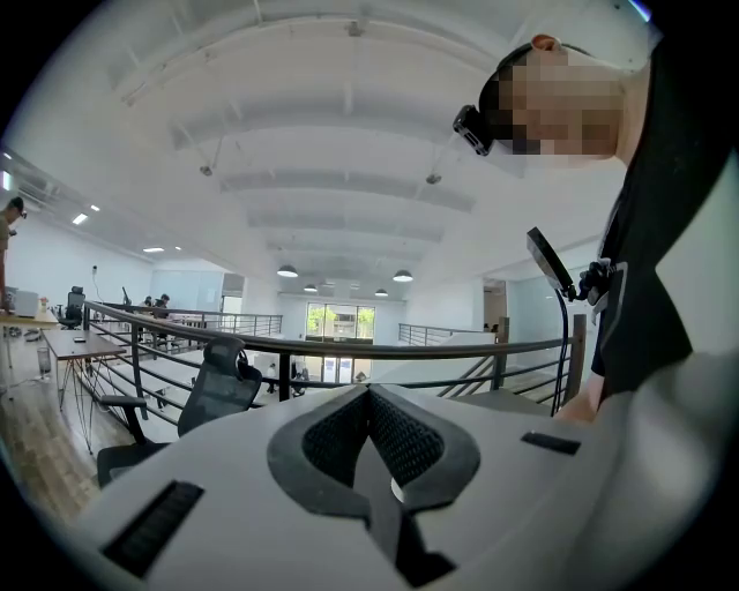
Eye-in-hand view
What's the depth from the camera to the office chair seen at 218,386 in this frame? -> 0.62 m.
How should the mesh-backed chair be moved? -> Hold it firmly by its frame and roll or slide it slowly, keeping it clear of the railing.
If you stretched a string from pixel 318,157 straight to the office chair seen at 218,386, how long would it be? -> 3.43 m.
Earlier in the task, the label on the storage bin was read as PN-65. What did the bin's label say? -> The bin's label said PN-65.
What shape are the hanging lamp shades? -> They are rounded domes.
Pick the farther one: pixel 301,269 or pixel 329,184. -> Pixel 301,269.
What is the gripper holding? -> It doesn't appear to be holding anything between its fingers.
